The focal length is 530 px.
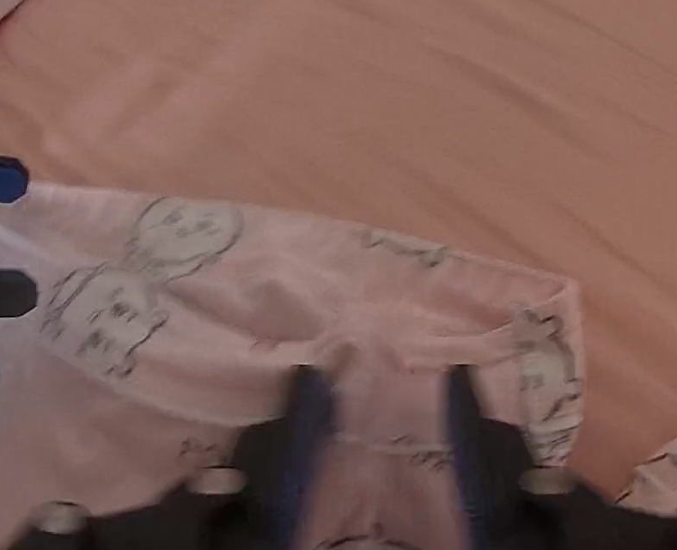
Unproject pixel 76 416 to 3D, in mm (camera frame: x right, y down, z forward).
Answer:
(-83, 45, 151)

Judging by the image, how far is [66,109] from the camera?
0.213 meters

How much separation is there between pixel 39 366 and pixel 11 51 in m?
0.192

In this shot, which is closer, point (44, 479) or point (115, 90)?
point (44, 479)

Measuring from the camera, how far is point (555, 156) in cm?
19.2

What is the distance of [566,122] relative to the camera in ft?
0.654

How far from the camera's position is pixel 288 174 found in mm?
192

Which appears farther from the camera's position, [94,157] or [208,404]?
[94,157]

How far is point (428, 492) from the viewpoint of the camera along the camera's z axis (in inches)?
5.27

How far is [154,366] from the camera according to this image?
155 mm

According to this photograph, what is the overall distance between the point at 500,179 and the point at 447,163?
0.82 inches

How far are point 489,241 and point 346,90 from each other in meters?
0.088

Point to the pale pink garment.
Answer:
(181, 333)

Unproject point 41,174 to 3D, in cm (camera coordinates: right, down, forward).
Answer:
(-12.6, -4.1, 19.7)

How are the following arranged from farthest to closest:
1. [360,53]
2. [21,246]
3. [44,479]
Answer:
[360,53], [21,246], [44,479]

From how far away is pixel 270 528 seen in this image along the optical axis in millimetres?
72

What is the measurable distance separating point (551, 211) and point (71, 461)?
7.24 inches

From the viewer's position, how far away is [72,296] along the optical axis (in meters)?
0.168
